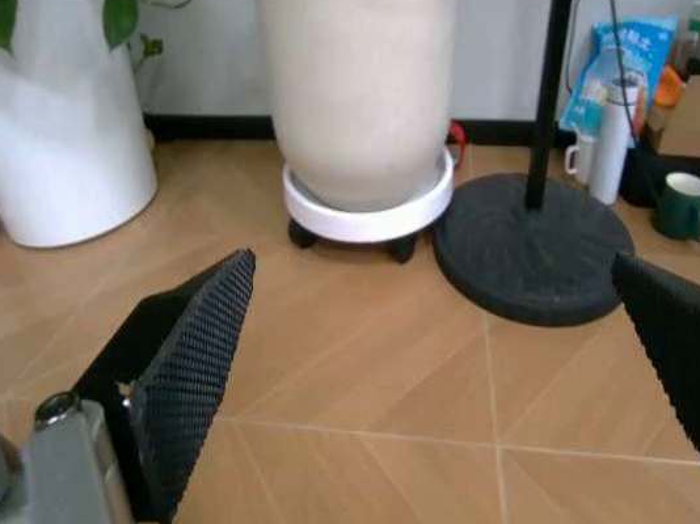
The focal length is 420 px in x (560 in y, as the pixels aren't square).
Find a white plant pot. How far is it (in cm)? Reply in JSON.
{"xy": [359, 62], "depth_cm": 73.0}
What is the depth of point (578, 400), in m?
0.681
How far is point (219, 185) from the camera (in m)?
1.210
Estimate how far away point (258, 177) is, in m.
1.236
